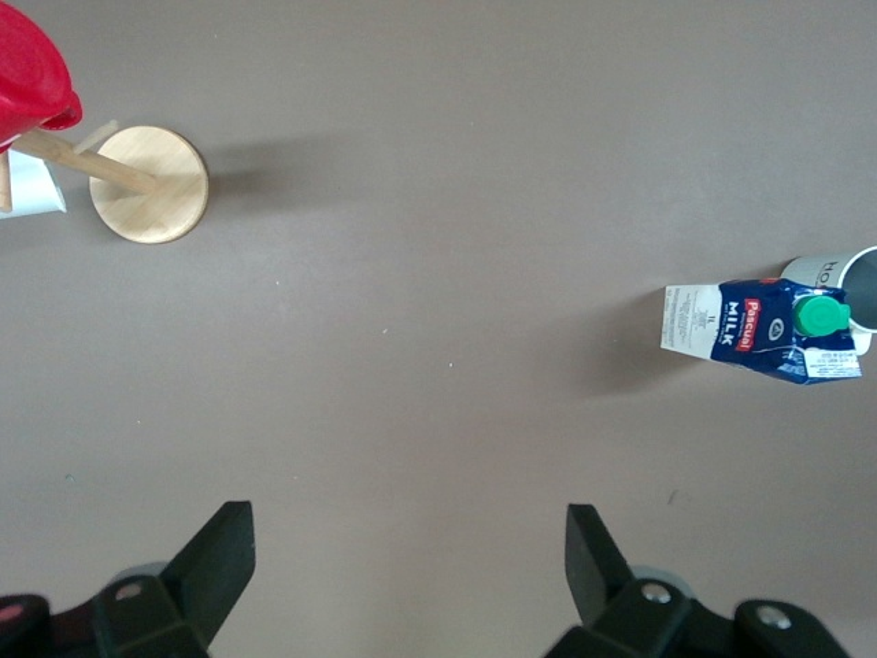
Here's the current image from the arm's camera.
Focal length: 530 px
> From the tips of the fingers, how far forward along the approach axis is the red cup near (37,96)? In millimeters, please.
Around 162 millimeters to go.
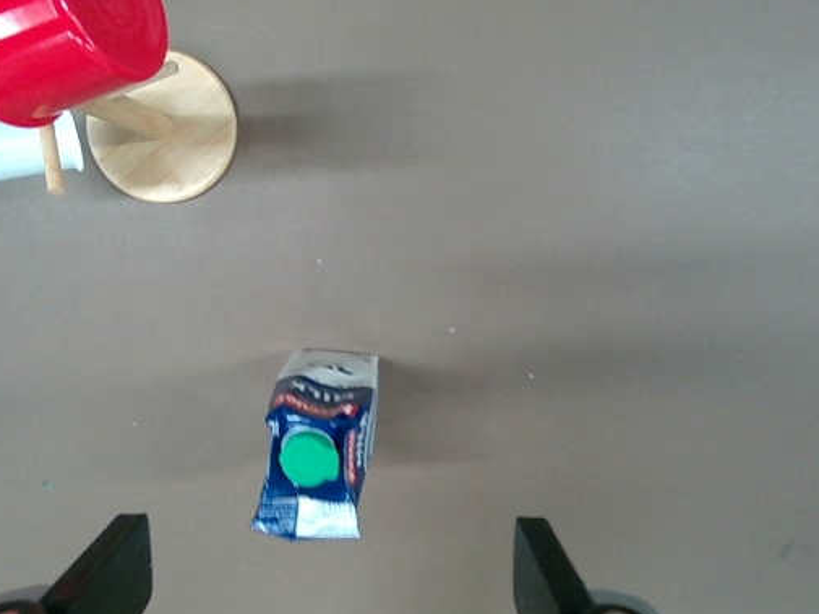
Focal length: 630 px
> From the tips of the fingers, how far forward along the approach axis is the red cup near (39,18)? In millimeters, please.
Around 86 millimeters to go.
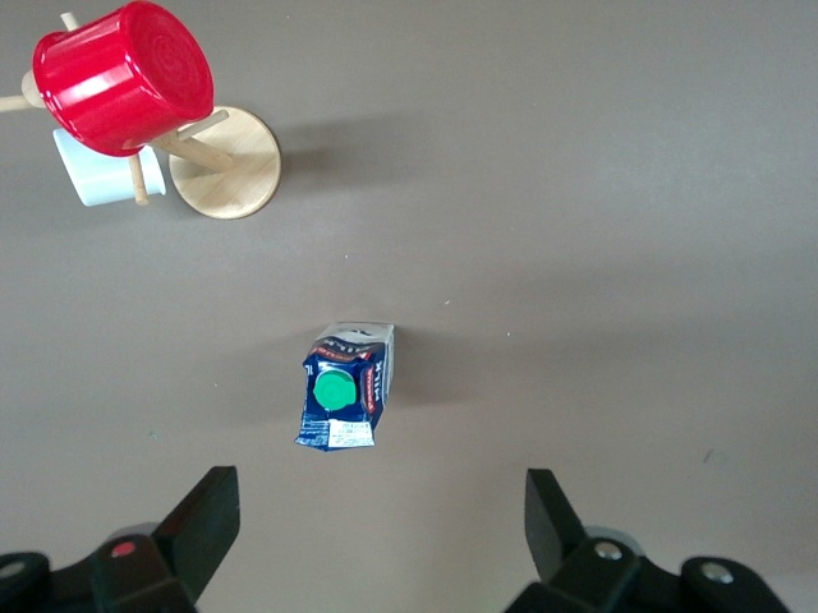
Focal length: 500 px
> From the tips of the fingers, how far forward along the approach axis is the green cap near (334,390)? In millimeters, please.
Around 238 millimeters to go.
